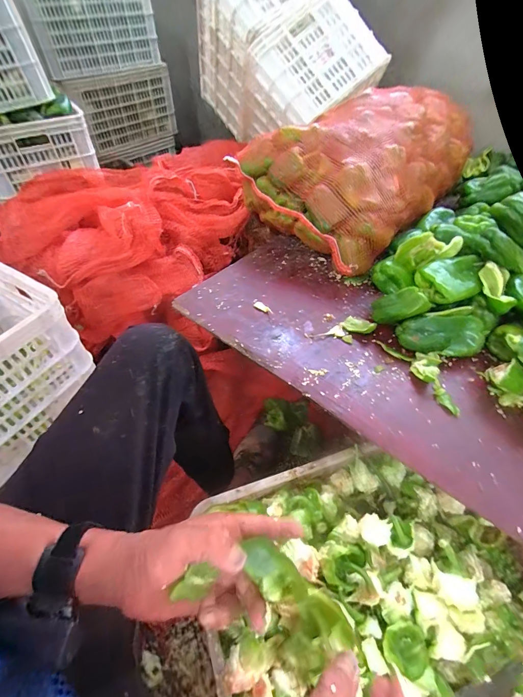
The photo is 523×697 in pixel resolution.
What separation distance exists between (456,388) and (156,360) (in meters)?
0.529

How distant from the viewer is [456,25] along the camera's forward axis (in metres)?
1.035

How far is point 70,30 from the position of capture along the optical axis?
1.190 metres

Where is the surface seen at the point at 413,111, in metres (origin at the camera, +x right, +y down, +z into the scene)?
(0.364, -0.570, 0.791)

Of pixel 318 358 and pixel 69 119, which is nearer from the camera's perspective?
pixel 318 358

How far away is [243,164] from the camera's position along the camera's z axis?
2.709ft

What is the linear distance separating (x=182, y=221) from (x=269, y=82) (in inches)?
18.22

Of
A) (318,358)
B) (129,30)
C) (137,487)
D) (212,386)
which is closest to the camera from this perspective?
(137,487)

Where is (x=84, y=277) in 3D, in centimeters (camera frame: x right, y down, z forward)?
(-49.5, -19.8, 92.3)

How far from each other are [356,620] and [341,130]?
0.937 metres

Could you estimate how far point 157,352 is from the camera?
48.3 centimetres

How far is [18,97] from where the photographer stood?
38.81 inches

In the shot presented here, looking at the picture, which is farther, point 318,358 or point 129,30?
point 129,30

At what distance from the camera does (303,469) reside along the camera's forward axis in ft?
1.889

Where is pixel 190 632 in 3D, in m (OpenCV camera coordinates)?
(-0.139, 0.554, 0.643)

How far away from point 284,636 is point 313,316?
21.34 inches

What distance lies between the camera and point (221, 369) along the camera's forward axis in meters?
0.976

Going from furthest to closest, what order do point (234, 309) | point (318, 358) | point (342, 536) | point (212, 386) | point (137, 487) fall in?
1. point (212, 386)
2. point (234, 309)
3. point (318, 358)
4. point (342, 536)
5. point (137, 487)

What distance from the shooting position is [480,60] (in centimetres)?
107.5

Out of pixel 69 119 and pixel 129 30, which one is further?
pixel 129 30

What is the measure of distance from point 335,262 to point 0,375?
726 millimetres

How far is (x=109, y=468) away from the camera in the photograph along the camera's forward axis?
430 millimetres

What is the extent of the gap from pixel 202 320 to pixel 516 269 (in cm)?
62.7
